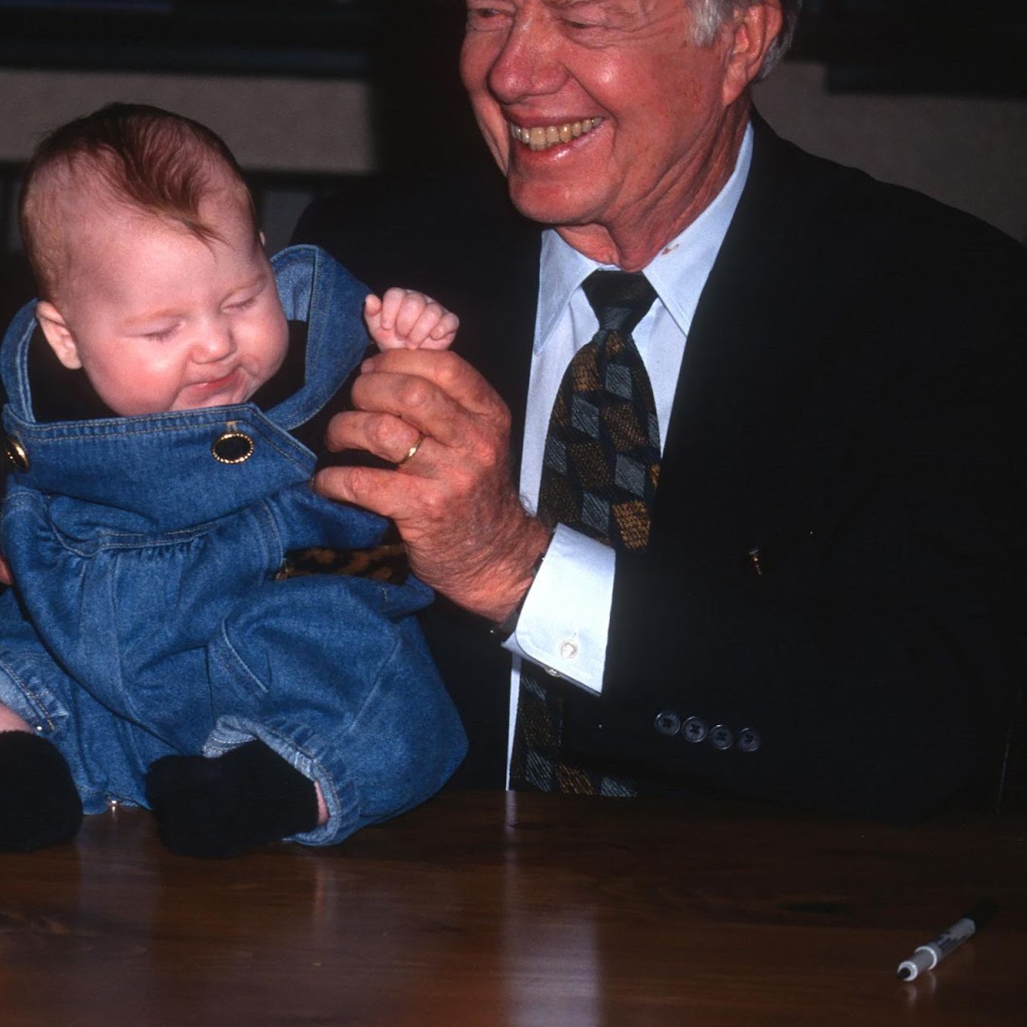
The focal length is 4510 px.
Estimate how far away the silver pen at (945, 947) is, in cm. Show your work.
Edges: (898, 979), (994, 905)
Actual size across the view ~ 5.1 cm
Size in the image = sqrt((994 - 898)**2 + (979 - 905)**2) = 121 px
Depth = focal length * actual size / size in the image = 4510 * 5.1 / 121 = 190.1 cm
